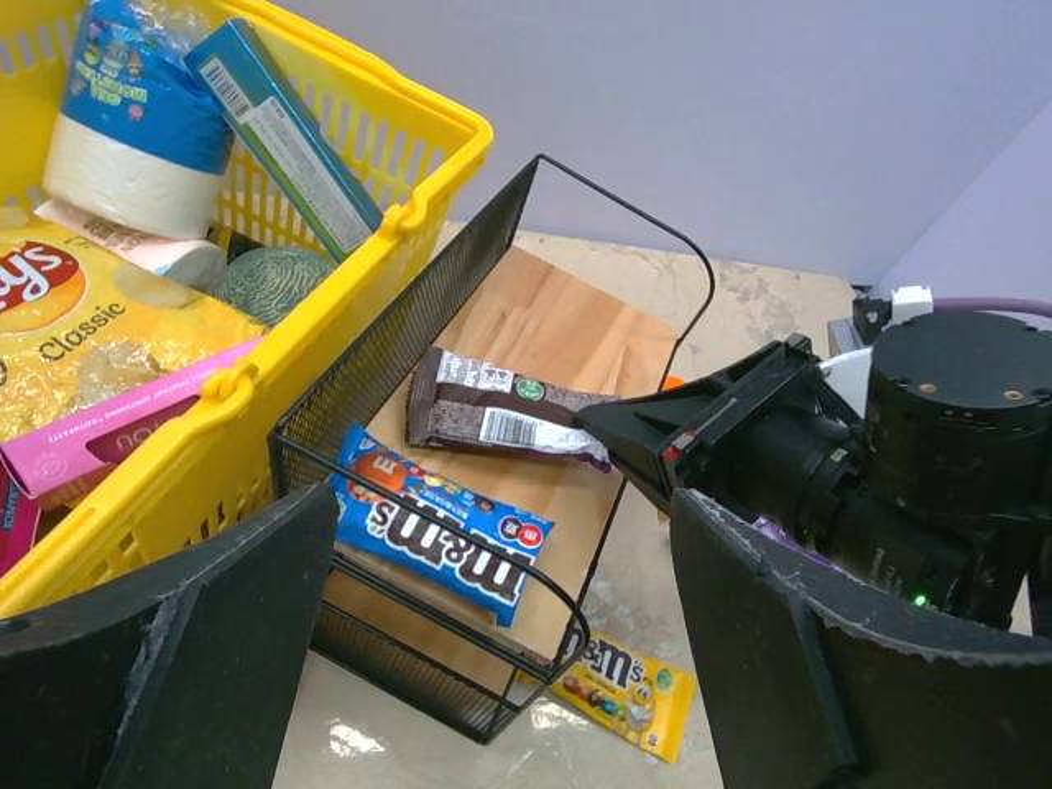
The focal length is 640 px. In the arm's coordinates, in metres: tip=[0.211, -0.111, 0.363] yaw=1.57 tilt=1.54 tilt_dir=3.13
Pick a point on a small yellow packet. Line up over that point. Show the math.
Small yellow packet: pixel (633, 694)
Going straight down, the gripper lands at: (395, 713)
Gap right in the picture ≈ 0.188 m
Gap up in the picture ≈ 0.060 m
Picture right, in the arm's axes = (cos(yaw), sin(yaw)) = (cos(1.57), sin(1.57)) = (0.001, 1.000)
Picture up, in the arm's axes = (-sin(yaw), cos(yaw)) = (-1.000, 0.001)
Move = gap right × picture right + gap up × picture up = 0.188 × (0.001, 1.000) + 0.060 × (-1.000, 0.001) = (-0.060, 0.188) m
New position = tip + move = (0.211, -0.111) + (-0.060, 0.188) = (0.151, 0.077) m
Distance to move = √((-0.060)² + 0.188²) = 0.197 m
Lined up to begin with (within 0.02 m)? 0.197 ≥ 0.02, so no
